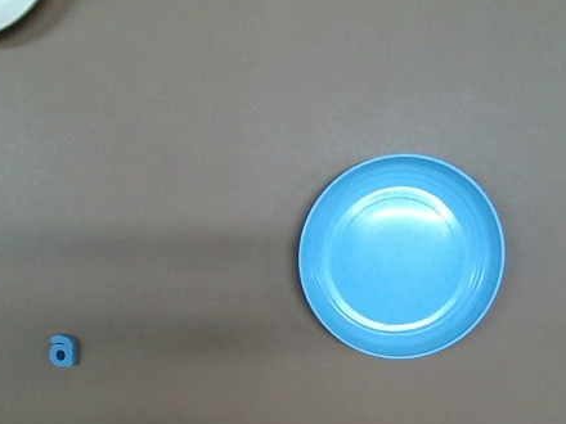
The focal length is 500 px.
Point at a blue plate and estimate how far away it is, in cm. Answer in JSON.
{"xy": [404, 244], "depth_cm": 49.1}
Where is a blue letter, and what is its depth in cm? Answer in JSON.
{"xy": [63, 351], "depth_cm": 50.6}
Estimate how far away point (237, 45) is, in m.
0.47
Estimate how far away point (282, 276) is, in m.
0.50
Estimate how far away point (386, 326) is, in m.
0.50
